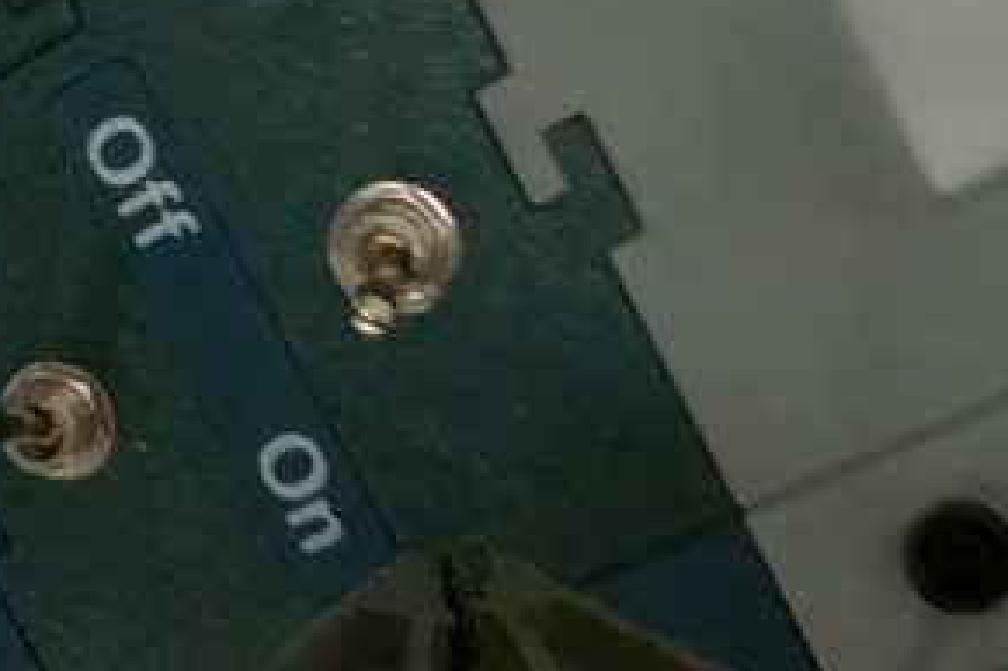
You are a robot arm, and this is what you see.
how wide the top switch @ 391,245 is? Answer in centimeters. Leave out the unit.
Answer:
1.7
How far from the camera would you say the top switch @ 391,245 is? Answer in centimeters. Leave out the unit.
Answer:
18.8
